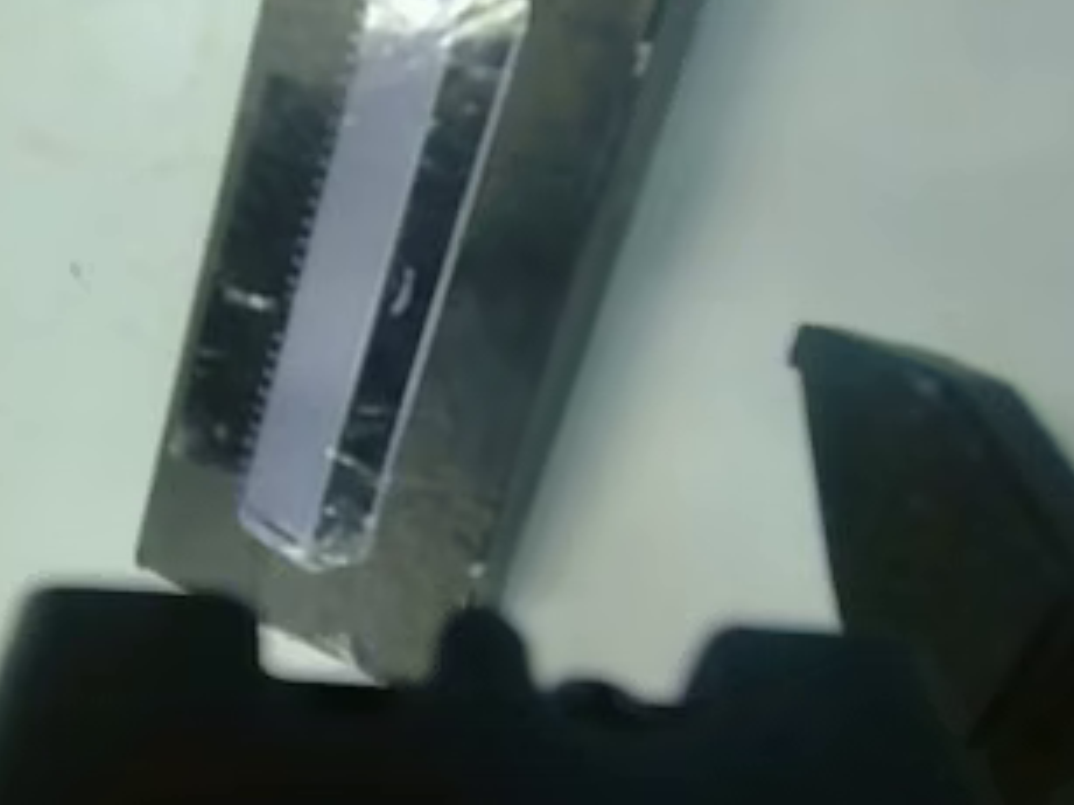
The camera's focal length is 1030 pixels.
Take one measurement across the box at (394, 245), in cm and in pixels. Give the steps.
Actual size ~ 6.0 cm
Edge pixels: (222, 201), (594, 298)
Apparent size = sqrt((594 - 222)**2 + (298 - 201)**2) = 384 px
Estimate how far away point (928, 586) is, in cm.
9.0
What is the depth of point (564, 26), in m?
0.140
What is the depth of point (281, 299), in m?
0.162
